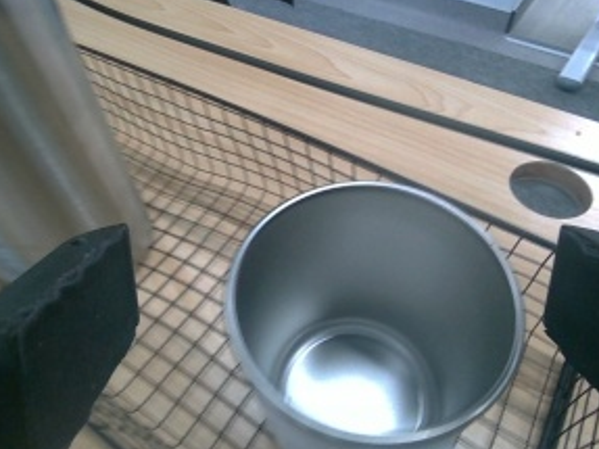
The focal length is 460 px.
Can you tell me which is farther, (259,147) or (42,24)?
(259,147)

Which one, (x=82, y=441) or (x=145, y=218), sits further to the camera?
(x=145, y=218)

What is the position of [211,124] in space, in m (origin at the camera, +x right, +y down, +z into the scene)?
(-0.067, -0.077, 0.346)

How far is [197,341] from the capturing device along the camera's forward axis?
0.24 metres

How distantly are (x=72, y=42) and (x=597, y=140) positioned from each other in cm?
33.8

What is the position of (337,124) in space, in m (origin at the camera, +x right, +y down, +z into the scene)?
(0.028, -0.076, 0.342)

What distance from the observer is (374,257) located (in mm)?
181

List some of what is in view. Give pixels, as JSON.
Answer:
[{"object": "wire basket", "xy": [203, 166]}]

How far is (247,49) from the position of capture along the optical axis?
416 mm

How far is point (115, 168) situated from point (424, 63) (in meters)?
1.52

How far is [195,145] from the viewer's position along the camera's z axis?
33.1cm

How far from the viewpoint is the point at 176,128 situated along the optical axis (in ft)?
1.13

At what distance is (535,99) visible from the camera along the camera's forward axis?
1.42m

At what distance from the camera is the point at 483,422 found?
0.676 ft

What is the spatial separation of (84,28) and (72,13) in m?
0.04

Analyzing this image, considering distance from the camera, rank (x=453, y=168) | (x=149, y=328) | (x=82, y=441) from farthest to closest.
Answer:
(x=453, y=168) > (x=149, y=328) > (x=82, y=441)

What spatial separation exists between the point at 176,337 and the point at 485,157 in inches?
9.19

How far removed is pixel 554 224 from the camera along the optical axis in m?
0.27
